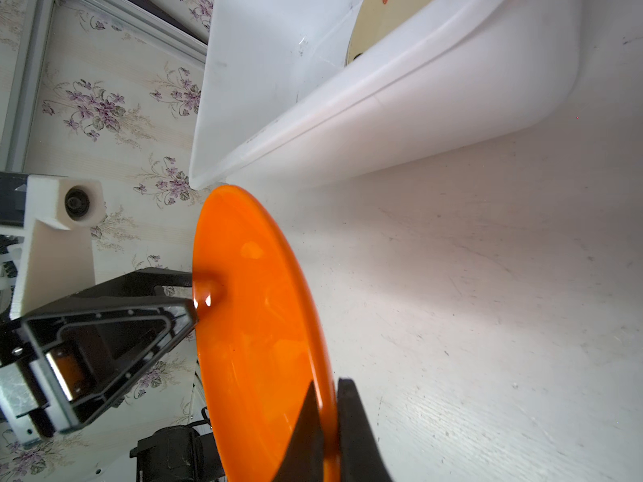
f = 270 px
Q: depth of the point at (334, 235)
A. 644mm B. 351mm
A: B
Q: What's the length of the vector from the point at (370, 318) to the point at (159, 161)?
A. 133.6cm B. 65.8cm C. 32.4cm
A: B
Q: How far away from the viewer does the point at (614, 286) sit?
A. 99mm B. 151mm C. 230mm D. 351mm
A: B
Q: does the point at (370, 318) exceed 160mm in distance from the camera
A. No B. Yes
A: B
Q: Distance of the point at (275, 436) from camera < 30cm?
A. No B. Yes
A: B
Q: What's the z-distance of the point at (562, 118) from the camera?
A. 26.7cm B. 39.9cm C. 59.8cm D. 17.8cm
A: D
